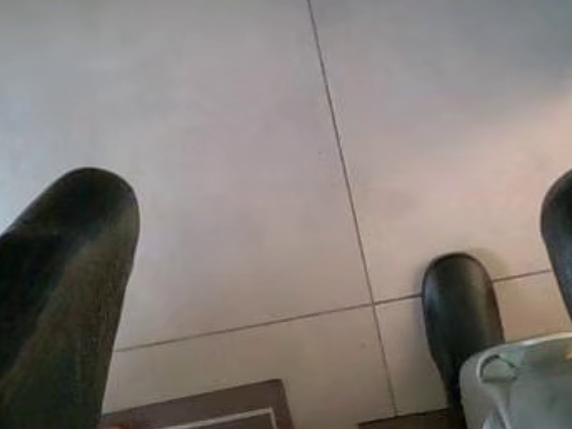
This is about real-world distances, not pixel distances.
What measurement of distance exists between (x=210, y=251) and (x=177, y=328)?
0.08m

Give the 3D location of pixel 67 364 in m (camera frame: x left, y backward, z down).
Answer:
(0.024, -0.075, 0.016)

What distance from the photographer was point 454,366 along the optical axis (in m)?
0.62

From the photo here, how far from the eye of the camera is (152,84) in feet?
2.23

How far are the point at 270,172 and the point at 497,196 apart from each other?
0.714ft

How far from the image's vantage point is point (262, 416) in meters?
0.67

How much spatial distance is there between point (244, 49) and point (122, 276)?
592mm

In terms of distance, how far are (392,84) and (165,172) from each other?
0.24 m

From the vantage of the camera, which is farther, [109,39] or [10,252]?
[109,39]

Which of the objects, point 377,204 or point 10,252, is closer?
point 10,252

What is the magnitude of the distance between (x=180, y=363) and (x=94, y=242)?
2.045 feet

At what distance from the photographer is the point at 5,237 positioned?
0.265 feet

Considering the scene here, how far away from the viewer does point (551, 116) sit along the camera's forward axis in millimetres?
626

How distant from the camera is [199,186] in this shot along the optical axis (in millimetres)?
677

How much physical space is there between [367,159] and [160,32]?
0.805 ft

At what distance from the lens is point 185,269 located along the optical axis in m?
0.68

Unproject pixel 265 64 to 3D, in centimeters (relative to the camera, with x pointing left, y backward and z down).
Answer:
(2.0, -66.4, -14.9)

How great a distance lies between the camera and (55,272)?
7.5 centimetres

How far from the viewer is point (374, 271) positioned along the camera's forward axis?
0.66 m

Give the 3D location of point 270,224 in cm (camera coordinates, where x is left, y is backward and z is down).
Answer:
(1.4, -66.9, 0.9)
